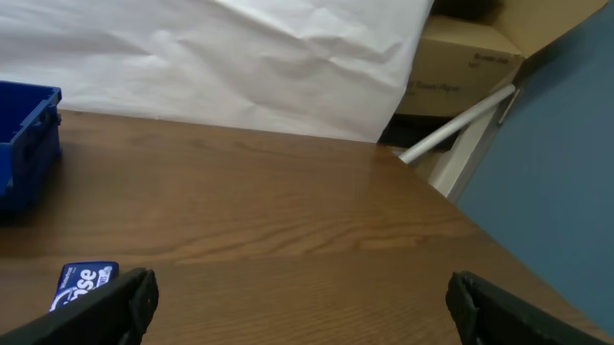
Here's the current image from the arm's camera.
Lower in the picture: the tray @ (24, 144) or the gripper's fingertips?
The gripper's fingertips
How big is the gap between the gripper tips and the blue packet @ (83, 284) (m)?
0.228 m
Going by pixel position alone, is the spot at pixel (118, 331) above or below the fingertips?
Below
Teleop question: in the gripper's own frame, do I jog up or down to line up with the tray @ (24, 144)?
Down
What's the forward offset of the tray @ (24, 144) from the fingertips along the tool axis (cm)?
19.3 cm
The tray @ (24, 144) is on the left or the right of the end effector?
Left
